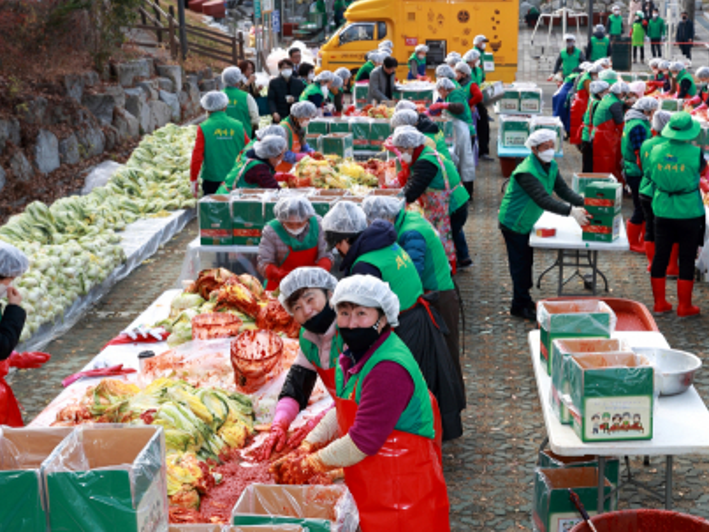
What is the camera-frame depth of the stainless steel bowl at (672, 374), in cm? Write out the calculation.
Edges: (634, 348), (701, 366)
Actual span parallel to the image plane ~ 39.1 cm
Apparent span = sqrt((701 - 634)**2 + (366 - 348)**2) = 69 px
Focal length ~ 940 px
Distance from the camera = focal length * actual span / apparent span = 940 * 39.1 / 69 = 532.7 cm
